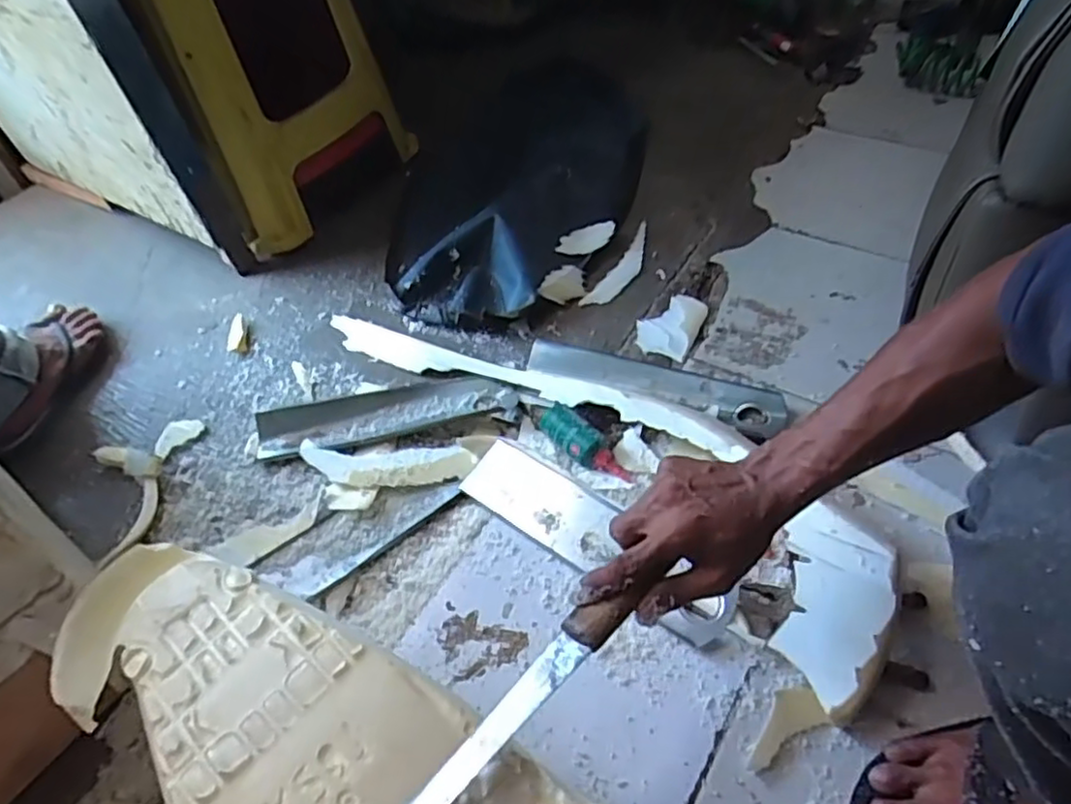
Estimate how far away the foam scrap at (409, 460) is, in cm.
78.2
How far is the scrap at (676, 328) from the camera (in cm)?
90.6
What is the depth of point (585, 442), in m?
0.744
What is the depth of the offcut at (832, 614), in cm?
59.3
